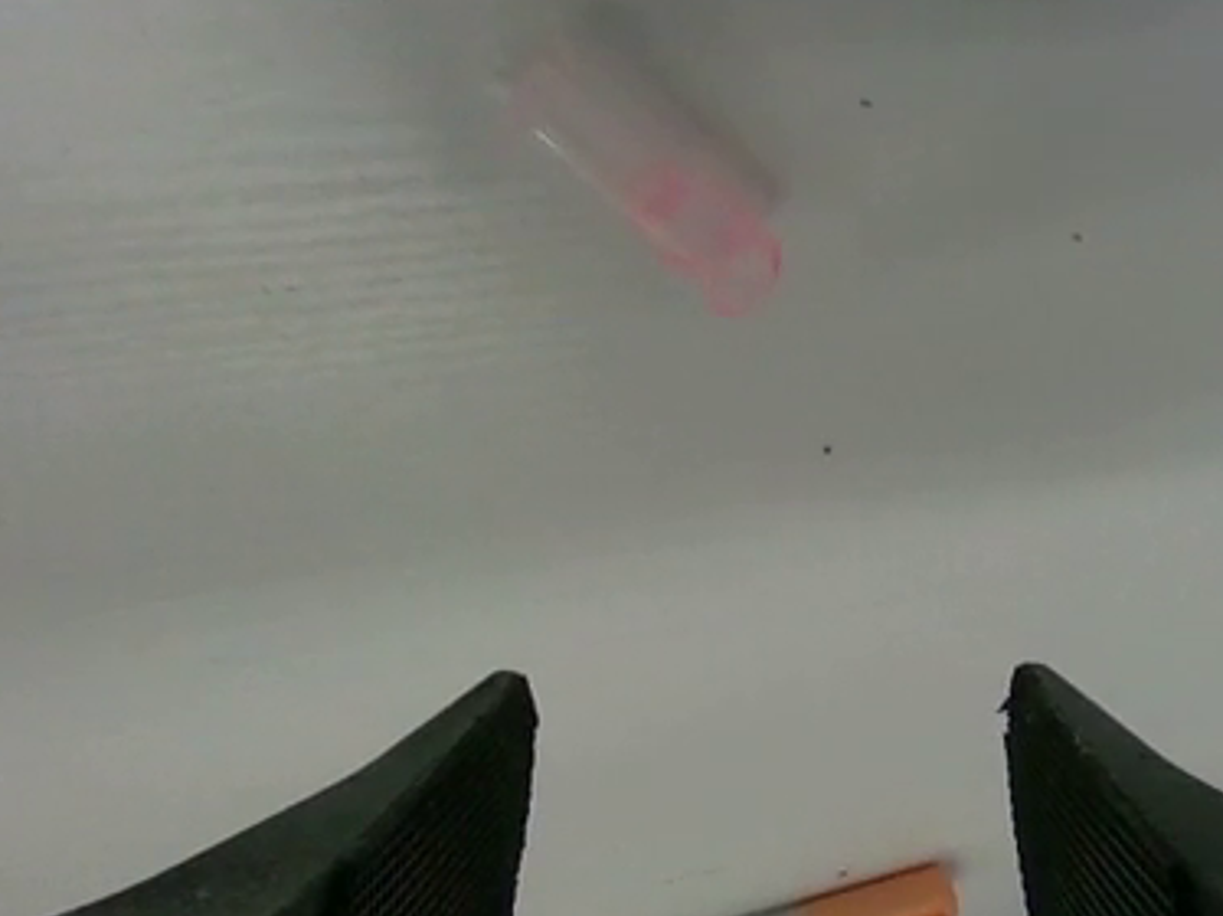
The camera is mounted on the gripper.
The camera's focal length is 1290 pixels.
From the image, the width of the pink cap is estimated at 1.4 centimeters.
